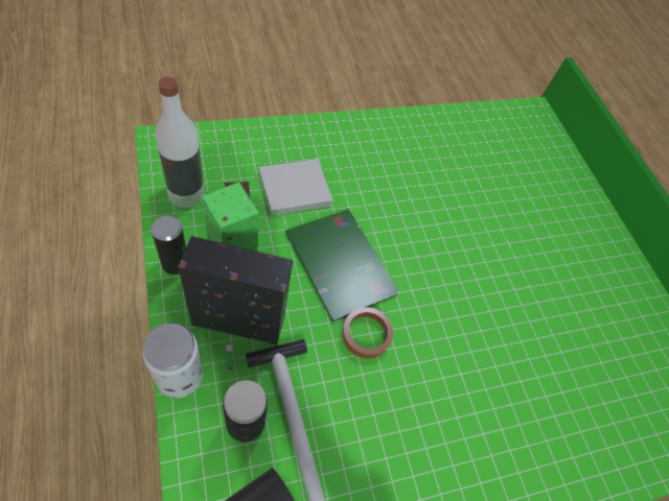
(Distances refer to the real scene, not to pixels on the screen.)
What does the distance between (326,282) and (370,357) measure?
174 mm

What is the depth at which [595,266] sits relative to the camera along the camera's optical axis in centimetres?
116.0

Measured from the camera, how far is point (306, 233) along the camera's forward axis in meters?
1.081

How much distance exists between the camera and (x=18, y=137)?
6.498 ft

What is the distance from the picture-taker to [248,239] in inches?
35.80

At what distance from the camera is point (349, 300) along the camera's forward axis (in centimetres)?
101.3

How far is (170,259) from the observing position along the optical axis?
0.945 meters

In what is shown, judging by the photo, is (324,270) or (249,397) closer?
(249,397)

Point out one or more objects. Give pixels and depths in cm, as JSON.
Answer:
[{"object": "hammer", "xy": [292, 408], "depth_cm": 87.4}, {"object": "bottle", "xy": [179, 149], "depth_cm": 93.5}, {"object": "box", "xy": [235, 289], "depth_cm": 79.1}]

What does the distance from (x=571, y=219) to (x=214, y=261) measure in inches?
34.55

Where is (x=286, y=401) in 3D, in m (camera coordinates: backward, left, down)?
(-0.881, 0.082, 0.261)

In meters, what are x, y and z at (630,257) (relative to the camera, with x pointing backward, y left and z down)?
(-1.189, -0.691, 0.016)

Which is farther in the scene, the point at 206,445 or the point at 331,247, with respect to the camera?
the point at 331,247

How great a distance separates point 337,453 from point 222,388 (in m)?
0.229

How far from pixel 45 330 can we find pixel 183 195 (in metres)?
0.898

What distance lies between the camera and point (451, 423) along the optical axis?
3.037ft

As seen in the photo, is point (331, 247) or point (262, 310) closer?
point (262, 310)

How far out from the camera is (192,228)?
1.062 m
